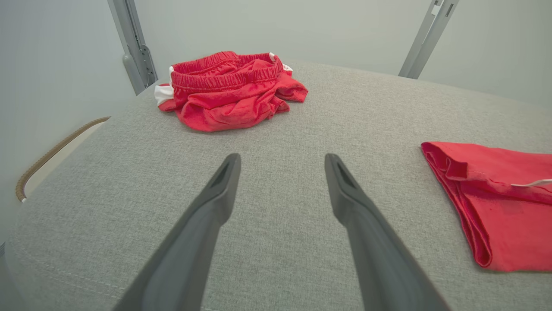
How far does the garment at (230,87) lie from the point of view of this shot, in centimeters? Approx. 26.5 centimeters
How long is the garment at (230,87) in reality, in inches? Approx. 7.8 inches
